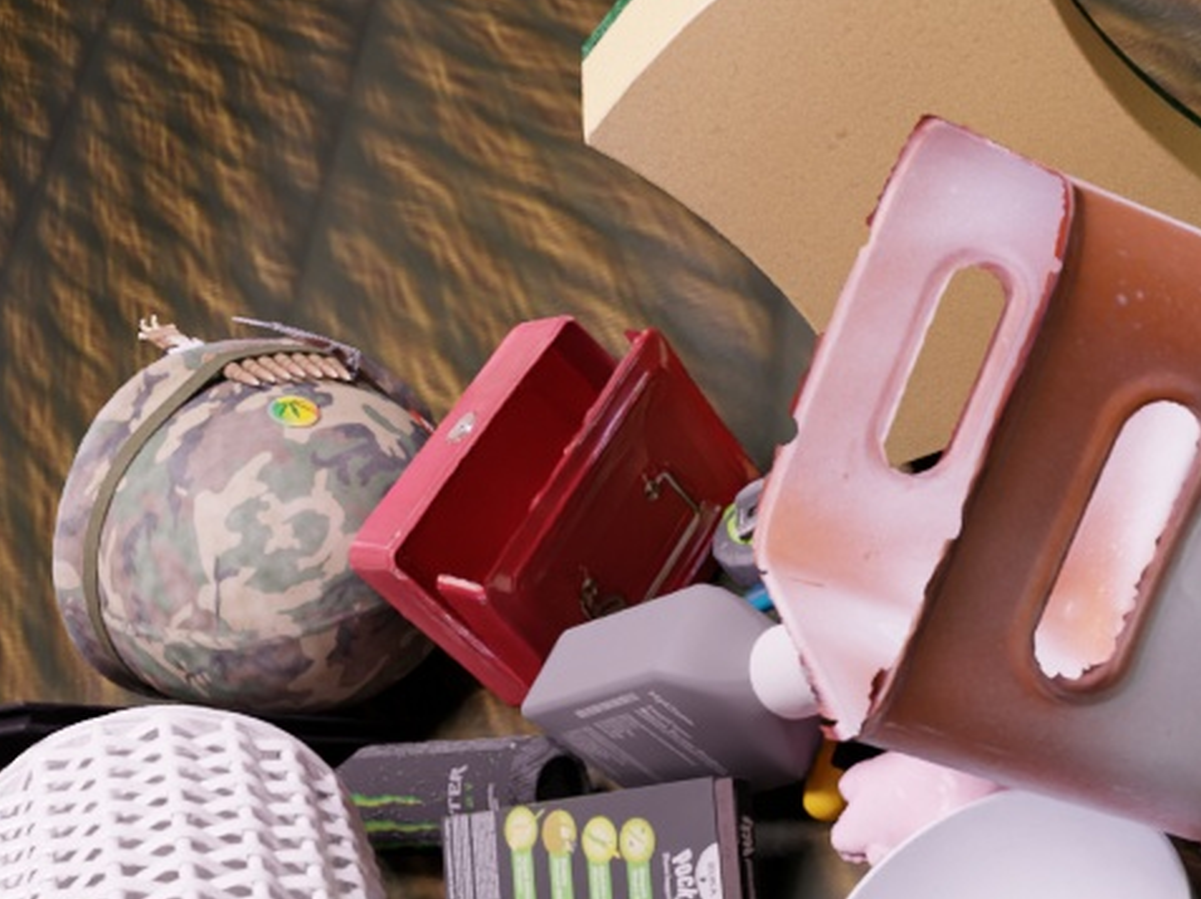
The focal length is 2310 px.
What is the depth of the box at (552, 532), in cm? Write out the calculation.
Endpoints: (666, 337), (414, 626)
Physical size: about 17.9 cm
Size in the image = sqrt((666 - 414)^2 + (626 - 337)^2) = 383 px
Depth = focal length * physical size / size in the image = 2310 * 17.9 / 383 = 108.0 cm
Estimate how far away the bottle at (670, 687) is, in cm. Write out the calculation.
Endpoints: (528, 718), (815, 720)
Physical size: about 11.5 cm
Size in the image = sqrt((815 - 528)^2 + (720 - 718)^2) = 287 px
Depth = focal length * physical size / size in the image = 2310 * 11.5 / 287 = 92.6 cm
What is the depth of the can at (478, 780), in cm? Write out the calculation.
Endpoints: (347, 799), (587, 783)
Physical size: about 11.0 cm
Size in the image = sqrt((587 - 347)^2 + (799 - 783)^2) = 241 px
Depth = focal length * physical size / size in the image = 2310 * 11.0 / 241 = 105.4 cm
